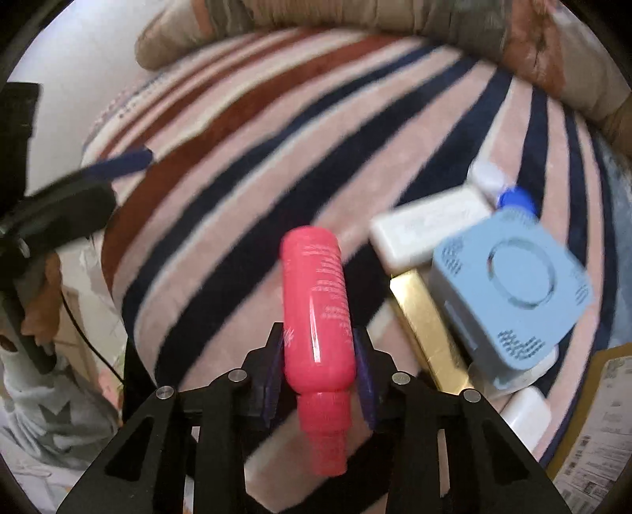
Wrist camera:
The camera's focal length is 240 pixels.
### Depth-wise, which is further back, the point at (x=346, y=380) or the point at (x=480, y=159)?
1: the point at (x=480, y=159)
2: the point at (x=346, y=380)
1

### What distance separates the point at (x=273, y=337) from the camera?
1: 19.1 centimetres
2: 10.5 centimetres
2

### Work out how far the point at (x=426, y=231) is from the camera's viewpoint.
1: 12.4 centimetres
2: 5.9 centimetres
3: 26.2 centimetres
1

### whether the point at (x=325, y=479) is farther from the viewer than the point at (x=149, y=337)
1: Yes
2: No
2

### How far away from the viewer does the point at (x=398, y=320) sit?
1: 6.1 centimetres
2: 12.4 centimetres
2

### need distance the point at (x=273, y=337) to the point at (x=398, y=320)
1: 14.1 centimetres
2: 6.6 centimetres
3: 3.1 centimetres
2

